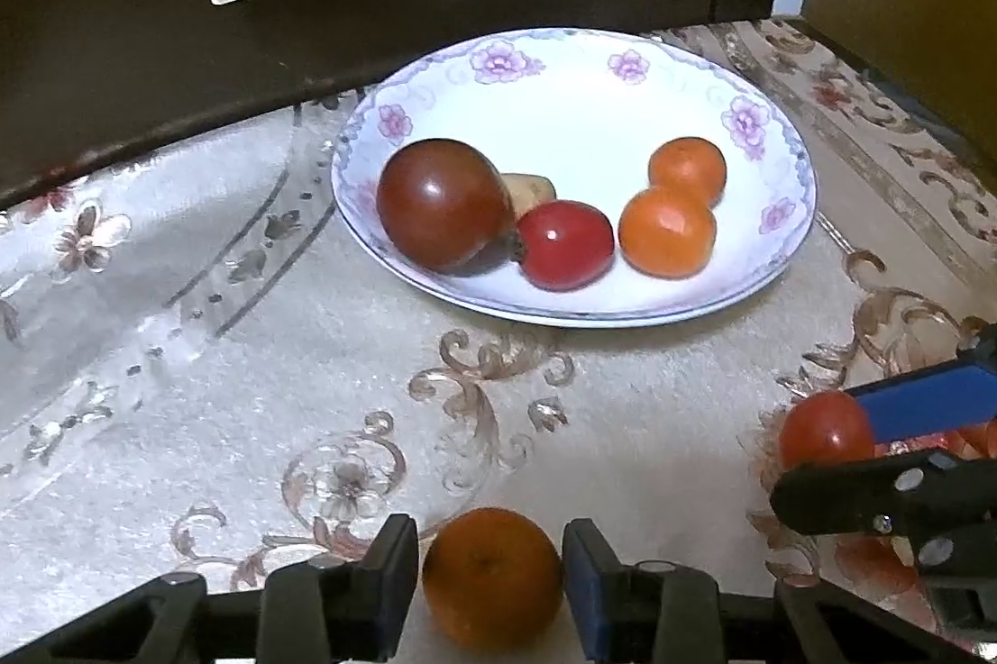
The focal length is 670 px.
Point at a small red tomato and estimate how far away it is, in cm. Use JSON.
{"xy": [566, 241], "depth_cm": 21.0}
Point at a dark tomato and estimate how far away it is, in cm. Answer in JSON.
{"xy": [441, 196], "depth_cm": 19.8}
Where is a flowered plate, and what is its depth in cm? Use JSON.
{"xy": [576, 106], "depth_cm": 28.4}
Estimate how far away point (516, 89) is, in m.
0.286
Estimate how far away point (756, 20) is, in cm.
34.0
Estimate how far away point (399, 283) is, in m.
0.241
